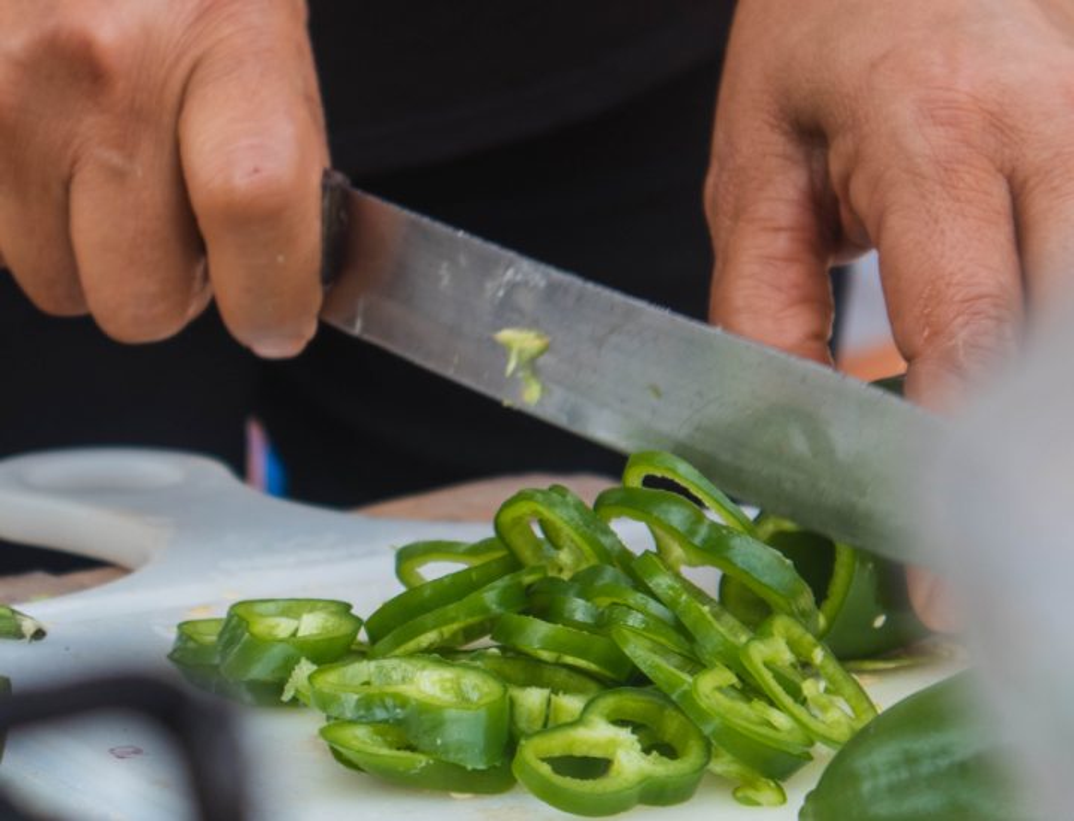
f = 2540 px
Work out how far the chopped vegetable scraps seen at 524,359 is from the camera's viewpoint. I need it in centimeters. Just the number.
67.6
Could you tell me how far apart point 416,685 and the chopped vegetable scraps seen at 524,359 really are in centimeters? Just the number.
12.0
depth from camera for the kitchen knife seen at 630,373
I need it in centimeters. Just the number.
66.2
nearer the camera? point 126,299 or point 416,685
point 416,685
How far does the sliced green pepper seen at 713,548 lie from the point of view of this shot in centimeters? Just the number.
61.2
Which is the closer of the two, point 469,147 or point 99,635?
point 99,635
